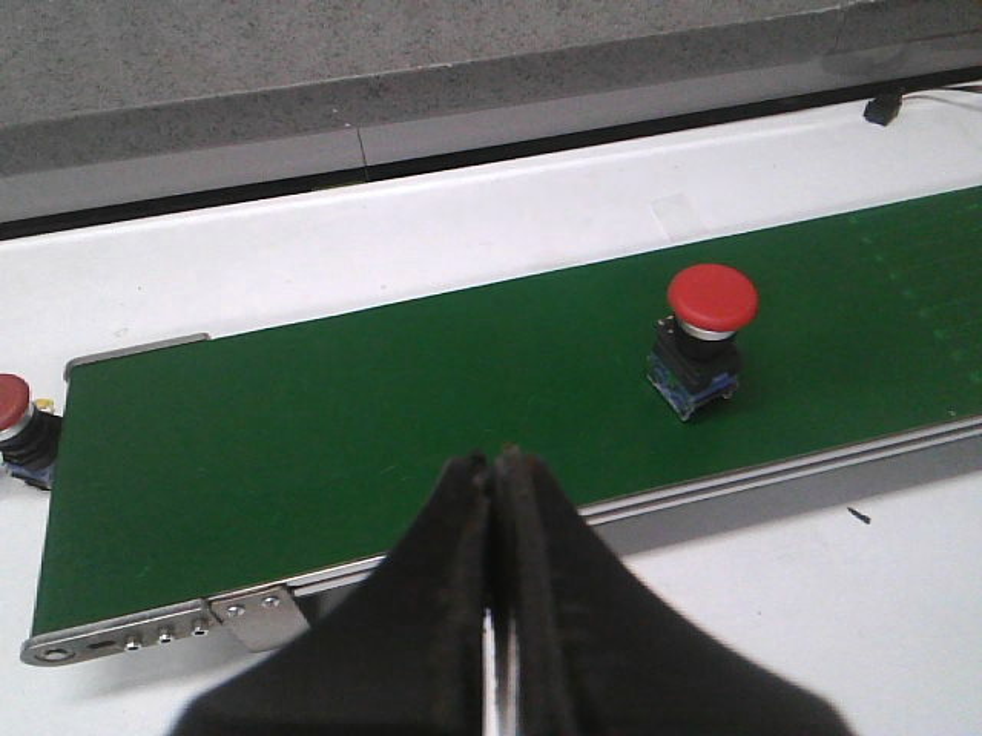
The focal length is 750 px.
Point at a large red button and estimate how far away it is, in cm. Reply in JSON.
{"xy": [711, 295], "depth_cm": 33.0}
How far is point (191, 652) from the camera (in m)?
0.381
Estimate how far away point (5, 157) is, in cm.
52.3
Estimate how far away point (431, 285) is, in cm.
52.8
